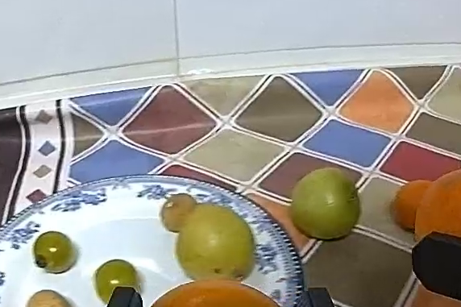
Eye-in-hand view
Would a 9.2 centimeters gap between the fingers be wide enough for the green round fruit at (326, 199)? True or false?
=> true
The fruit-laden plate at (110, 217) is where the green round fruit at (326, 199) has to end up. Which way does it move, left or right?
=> left
